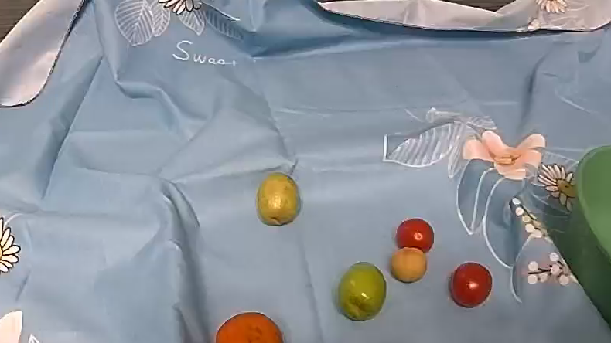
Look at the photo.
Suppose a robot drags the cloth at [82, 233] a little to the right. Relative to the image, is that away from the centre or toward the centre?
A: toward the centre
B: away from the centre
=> A
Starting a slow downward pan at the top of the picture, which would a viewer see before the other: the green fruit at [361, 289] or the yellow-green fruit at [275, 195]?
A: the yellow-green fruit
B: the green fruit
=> A
